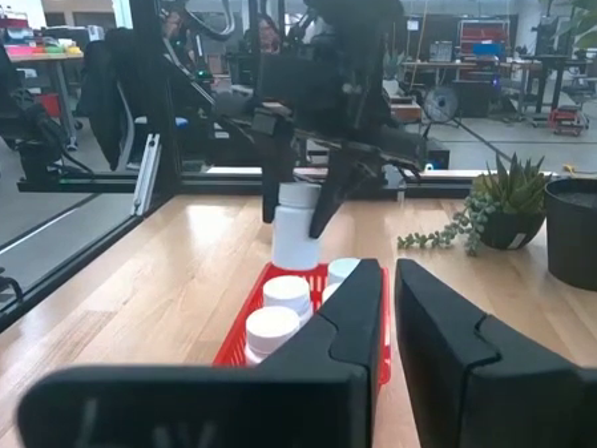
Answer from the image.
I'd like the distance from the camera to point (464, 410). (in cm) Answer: 5.8
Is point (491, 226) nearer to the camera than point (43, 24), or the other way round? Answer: point (491, 226)
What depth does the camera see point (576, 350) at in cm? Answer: 35.4
